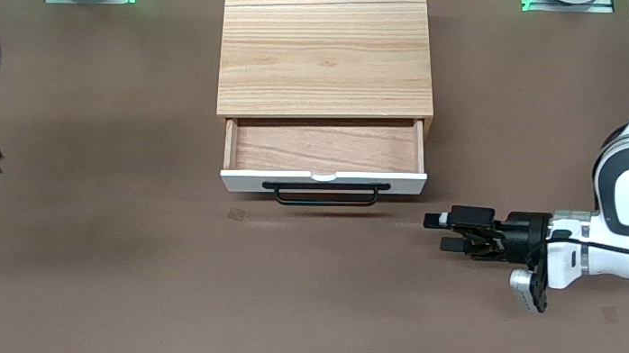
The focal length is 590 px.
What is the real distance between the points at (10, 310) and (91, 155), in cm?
32.0
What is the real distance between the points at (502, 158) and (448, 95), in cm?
16.8
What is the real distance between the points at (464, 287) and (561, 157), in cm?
33.0
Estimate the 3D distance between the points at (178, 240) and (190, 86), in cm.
32.5
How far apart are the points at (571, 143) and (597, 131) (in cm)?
5.7
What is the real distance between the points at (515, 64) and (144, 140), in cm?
76.9
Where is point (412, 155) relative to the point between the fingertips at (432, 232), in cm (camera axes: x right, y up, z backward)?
-1.4, 12.6, -10.7
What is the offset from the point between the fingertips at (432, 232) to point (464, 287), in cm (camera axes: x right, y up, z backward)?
9.1, -10.9, -17.3
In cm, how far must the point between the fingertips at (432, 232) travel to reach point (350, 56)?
32.3
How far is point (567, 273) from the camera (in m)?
0.735
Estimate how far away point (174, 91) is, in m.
1.196
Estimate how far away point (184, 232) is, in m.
1.101
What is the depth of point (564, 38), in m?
1.230
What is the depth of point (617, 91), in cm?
119.0
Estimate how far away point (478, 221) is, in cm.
79.3
